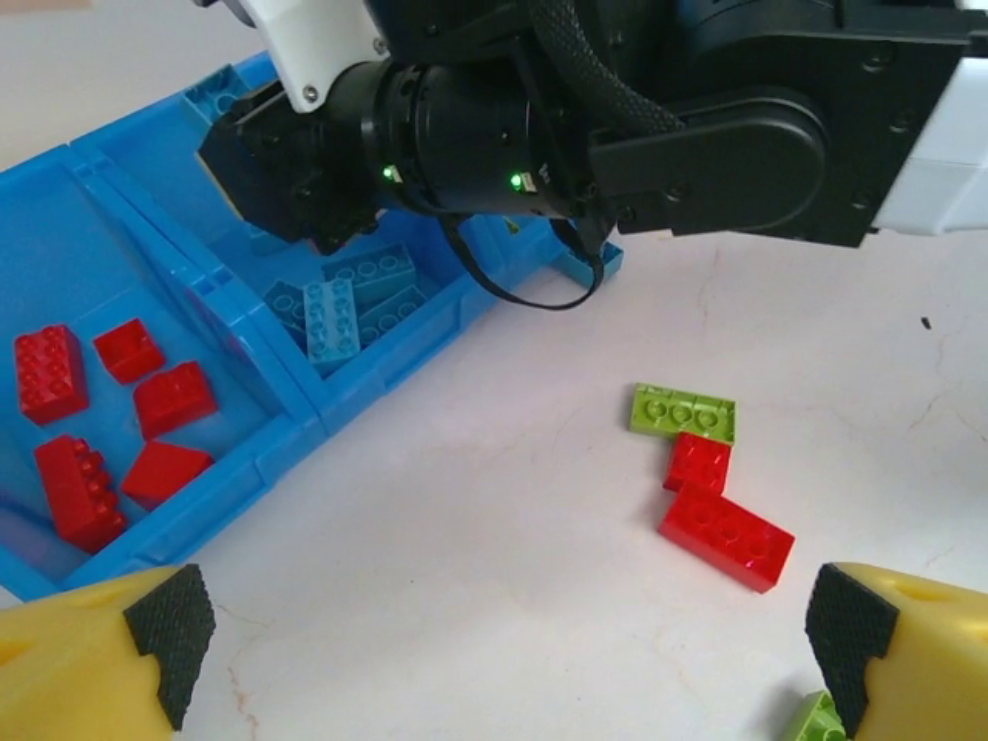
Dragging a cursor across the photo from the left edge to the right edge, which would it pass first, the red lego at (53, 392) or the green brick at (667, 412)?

the red lego

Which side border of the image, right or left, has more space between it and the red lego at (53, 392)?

right

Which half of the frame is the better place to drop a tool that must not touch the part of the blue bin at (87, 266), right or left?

right

